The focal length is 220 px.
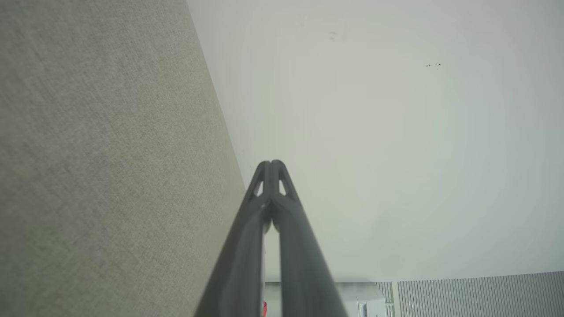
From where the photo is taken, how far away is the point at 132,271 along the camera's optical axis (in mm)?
172

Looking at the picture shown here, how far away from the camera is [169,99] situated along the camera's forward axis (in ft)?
0.788

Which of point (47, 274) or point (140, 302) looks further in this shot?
point (140, 302)

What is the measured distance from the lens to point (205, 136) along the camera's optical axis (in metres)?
0.323

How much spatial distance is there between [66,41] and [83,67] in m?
0.018

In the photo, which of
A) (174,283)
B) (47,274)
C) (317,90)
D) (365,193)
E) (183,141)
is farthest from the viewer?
(365,193)

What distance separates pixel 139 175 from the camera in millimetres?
186

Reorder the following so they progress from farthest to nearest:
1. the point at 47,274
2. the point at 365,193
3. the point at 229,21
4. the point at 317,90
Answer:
the point at 365,193 → the point at 317,90 → the point at 229,21 → the point at 47,274

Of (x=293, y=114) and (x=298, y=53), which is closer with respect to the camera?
(x=298, y=53)

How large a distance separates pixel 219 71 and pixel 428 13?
528 millimetres

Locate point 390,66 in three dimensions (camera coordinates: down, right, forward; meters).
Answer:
(-0.223, 0.288, 0.564)

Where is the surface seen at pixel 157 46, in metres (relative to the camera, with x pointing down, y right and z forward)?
(-0.113, -0.133, 0.229)

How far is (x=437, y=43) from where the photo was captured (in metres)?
0.531

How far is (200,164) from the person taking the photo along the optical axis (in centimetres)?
29.8

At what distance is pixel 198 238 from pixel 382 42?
0.584m

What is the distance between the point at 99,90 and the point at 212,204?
0.694 ft

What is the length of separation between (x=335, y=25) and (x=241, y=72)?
258 millimetres

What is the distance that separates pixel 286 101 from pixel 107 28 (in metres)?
0.478

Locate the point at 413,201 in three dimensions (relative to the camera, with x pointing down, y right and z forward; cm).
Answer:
(20.7, 53.6, 86.0)

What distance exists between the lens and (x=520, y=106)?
63.0cm

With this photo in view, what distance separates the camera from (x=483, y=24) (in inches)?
19.83

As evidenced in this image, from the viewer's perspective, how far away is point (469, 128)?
2.211 feet

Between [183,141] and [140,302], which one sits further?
[183,141]
